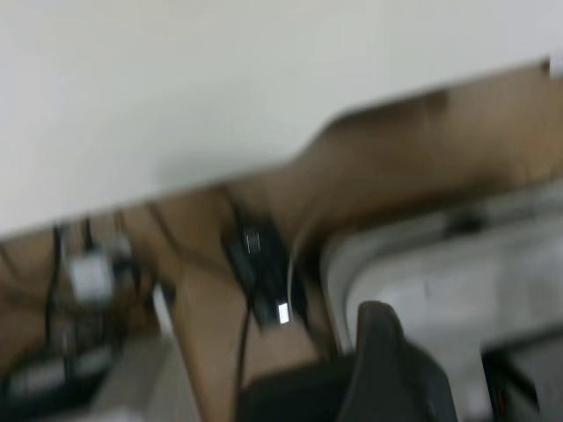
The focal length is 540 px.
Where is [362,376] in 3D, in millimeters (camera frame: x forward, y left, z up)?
(94, -13, -28)

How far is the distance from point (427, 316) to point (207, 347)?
259 millimetres

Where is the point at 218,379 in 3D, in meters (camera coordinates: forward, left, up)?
(0.628, 0.080, -0.188)

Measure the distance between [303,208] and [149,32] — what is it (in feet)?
0.934

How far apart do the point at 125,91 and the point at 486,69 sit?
0.870 ft

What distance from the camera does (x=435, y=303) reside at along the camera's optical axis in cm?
51.0

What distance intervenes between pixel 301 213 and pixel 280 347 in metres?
0.159

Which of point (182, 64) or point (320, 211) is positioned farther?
point (320, 211)

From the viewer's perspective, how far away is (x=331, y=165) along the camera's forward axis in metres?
0.614

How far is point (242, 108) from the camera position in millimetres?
397

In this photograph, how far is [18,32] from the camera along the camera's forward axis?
1.244 ft

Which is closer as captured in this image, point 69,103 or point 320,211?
point 69,103

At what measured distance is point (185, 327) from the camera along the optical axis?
24.46 inches

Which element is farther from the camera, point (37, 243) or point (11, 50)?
point (37, 243)

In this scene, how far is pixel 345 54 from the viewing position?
396 millimetres

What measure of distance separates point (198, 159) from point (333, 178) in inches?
9.74

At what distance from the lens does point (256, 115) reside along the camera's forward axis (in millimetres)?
398

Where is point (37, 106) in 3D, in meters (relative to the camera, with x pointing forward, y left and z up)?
(0.387, 0.178, 0.079)

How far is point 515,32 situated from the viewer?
402 millimetres

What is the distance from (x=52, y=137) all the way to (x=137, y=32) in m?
0.097

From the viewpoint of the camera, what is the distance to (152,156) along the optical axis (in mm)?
397
